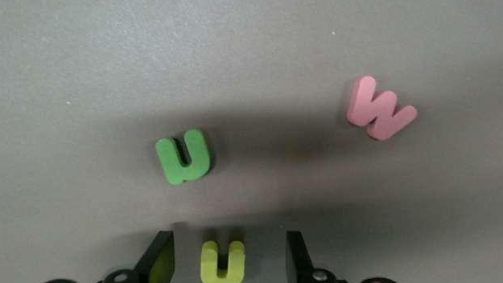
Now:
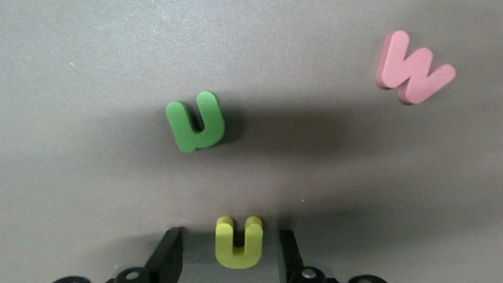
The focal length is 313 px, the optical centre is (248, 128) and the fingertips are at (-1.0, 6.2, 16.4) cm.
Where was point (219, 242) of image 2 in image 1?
[204, 266]
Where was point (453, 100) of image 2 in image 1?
[415, 137]
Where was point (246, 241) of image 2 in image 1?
[229, 264]
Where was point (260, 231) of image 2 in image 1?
[242, 255]
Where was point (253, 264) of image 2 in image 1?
out of view
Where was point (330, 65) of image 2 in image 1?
[306, 103]
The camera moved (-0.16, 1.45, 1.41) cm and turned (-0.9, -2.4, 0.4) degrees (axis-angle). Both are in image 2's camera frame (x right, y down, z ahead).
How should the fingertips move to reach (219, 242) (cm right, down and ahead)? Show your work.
Same point in image 1: (204, 266)
Lens distortion: small
With the camera's turn undone = (204, 266) rotated by (0.9, 2.4, -0.4) degrees = (218, 260)
Disparity in y = 260 − 242 = 18 px
Pixels from centre = 260 − 128 = 132 px
Depth = (focal length × move down − pixels from centre × move ahead) ÷ disparity = (313 × 1.45 − 132 × 1.41) ÷ 18 = (453.85 − 186.12) ÷ 18 = 267.73 ÷ 18 = 14.9 cm
Right of the camera = (x − centre x) × depth ÷ focal length = (219 − 248) × 14.9 ÷ 313 = -1.4 cm
Down from the camera = (y − centre y) × depth ÷ focal length = (242 − 128) × 14.9 ÷ 313 = 5.4 cm
Offset = (right, down, depth) − fingertips = (-1.4, 5.4, 14.9) − (-1.0, 6.2, 16.4) = (-0.4, -0.8, -1.5) cm
Would the fingertips close on that exact spot? yes
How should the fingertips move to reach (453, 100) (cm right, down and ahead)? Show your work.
Same point in image 1: (415, 137)
Lens distortion: small
With the camera's turn undone = (415, 137) rotated by (0.9, 2.4, -0.4) degrees = (432, 131)
Disparity in y = 131 − 100 = 31 px
Pixels from centre = 131 − 128 = 3 px
Depth = (focal length × move down − pixels from centre × move ahead) ÷ disparity = (313 × 1.45 − 3 × 1.41) ÷ 31 = (453.85 − 4.23) ÷ 31 = 449.62 ÷ 31 = 14.5 cm
Right of the camera = (x − centre x) × depth ÷ focal length = (453 − 248) × 14.5 ÷ 313 = 9.5 cm
Down from the camera = (y − centre y) × depth ÷ focal length = (100 − 128) × 14.5 ÷ 313 = -1.3 cm
Offset = (right, down, depth) − fingertips = (9.5, -1.3, 14.5) − (-1.0, 6.2, 16.4) = (10.5, -7.5, -1.9) cm
Would the fingertips close on that exact spot? no
